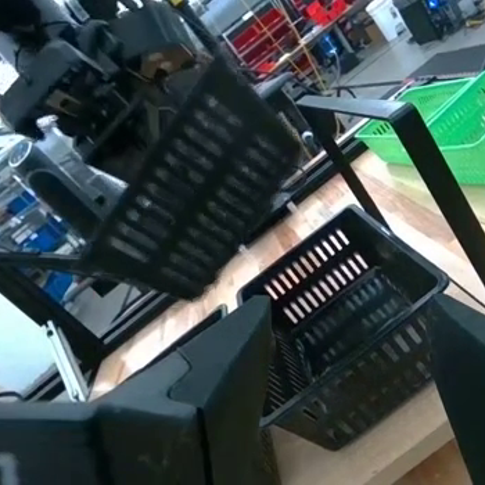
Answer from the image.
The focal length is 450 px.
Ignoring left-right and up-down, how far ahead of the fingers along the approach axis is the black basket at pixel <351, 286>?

around 24.1 centimeters

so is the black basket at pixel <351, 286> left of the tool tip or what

no

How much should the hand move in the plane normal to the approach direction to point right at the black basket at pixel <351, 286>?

right by 2.8 centimeters / down by 11.3 centimeters

